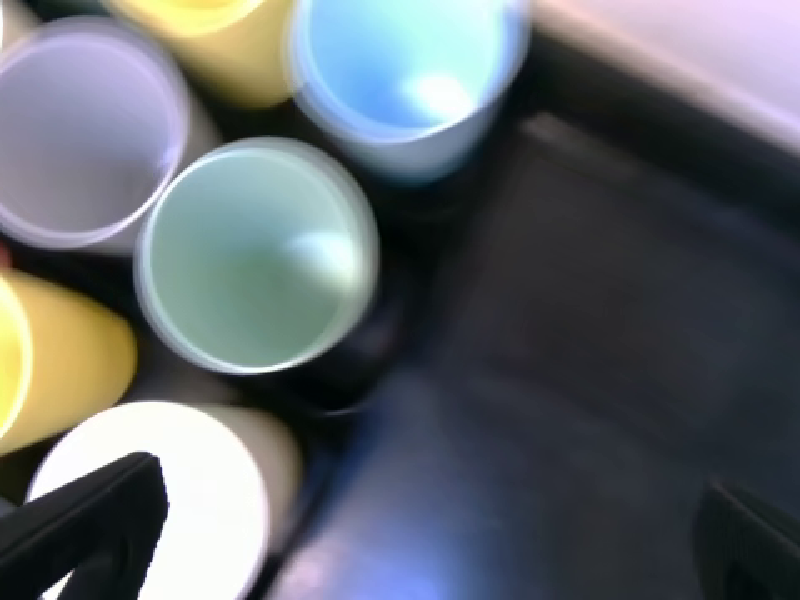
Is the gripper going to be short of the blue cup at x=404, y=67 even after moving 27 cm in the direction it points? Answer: no
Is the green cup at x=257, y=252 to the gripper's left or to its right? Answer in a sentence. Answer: Horizontally, the green cup at x=257, y=252 is offset from the gripper to the left.
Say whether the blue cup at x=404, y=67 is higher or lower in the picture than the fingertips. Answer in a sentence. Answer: In the picture, the blue cup at x=404, y=67 appears higher than the fingertips.
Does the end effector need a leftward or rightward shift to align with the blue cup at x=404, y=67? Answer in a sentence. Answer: To line up with the blue cup at x=404, y=67, the gripper must shift left.
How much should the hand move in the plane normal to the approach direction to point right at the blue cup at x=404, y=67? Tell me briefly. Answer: The gripper should go 0.5 in left and 2.2 in up.
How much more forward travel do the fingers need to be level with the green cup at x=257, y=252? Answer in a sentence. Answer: The approach depth from the fingertips to the green cup at x=257, y=252 is about 5.9 in.
